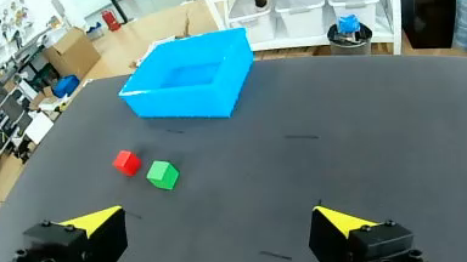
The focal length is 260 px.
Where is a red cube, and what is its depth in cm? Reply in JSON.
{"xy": [128, 163], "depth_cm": 40.1}
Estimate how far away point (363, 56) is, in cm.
39.3
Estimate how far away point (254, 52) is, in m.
1.782
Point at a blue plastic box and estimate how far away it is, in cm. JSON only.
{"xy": [190, 78], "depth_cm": 54.1}
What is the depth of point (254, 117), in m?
0.397
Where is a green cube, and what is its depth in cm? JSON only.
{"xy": [163, 175], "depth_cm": 34.6}
